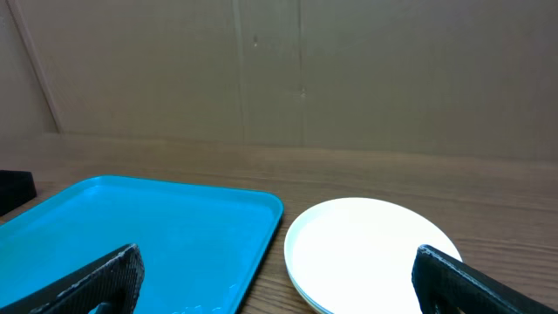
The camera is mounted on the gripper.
The range from the camera to the point at <71, 264> is 0.359 m.
Along the camera's viewing axis, the point at <120, 56> is 0.735 m out.
In this image, the point at <80, 148> is behind the point at <263, 158> by roughly 0.158 m.
Depth-wise, of the point at <438, 112> and the point at <228, 226>, the nearer is the point at <228, 226>.
Straight-line distance, the point at <228, 226> to the point at <71, 264>: 0.204 m.
Straight-line distance, the point at <76, 228> to the point at <263, 158>: 0.353 m.
Measured in 3D, the distance from the point at <438, 112> to the point at <120, 56> is 0.767 m.
